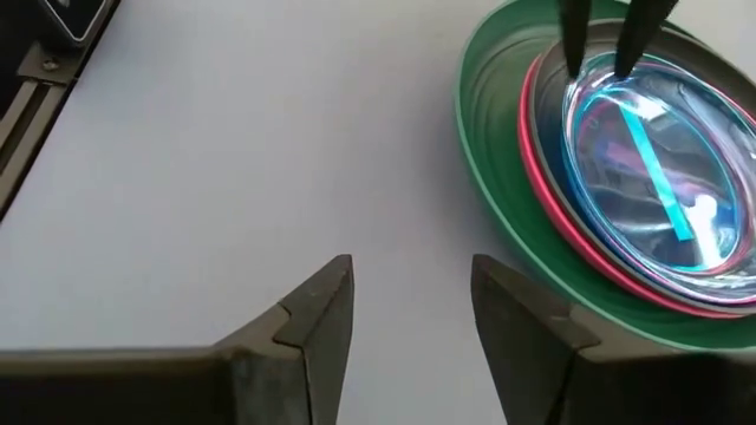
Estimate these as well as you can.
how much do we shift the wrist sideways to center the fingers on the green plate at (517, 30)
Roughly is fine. right: 3 in
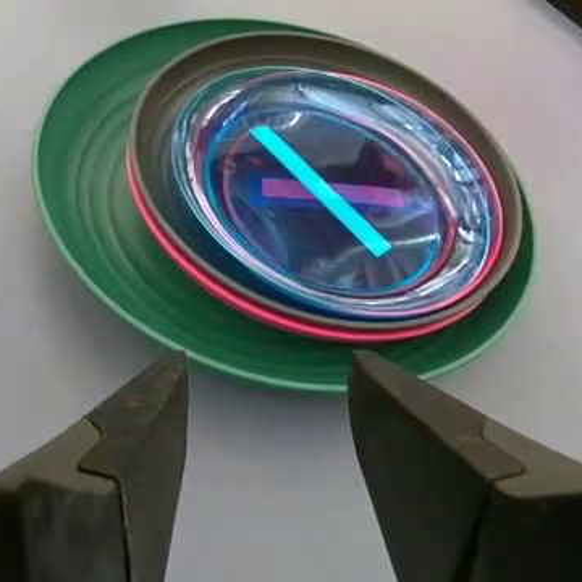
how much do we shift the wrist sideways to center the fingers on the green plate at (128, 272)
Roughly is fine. left: 2 in
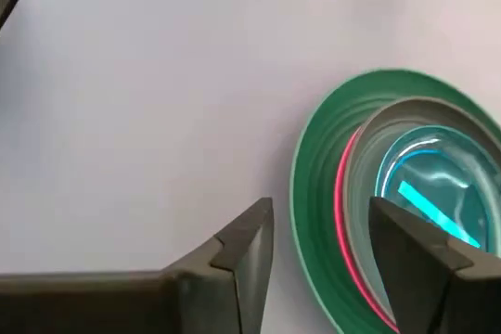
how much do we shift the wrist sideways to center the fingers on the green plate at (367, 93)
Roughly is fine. right: 2 in
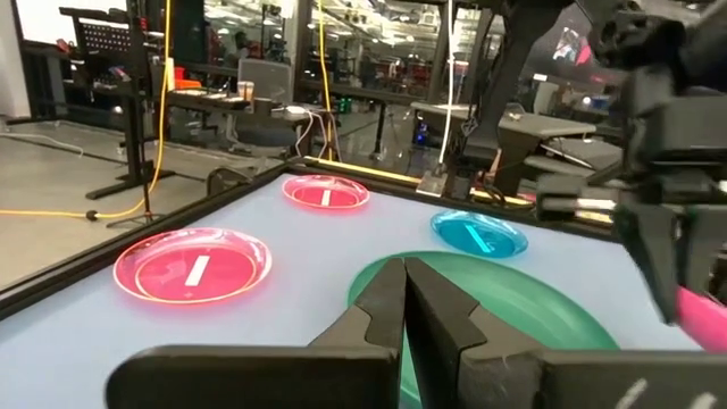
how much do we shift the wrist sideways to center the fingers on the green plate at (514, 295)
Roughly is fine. right: 6 in
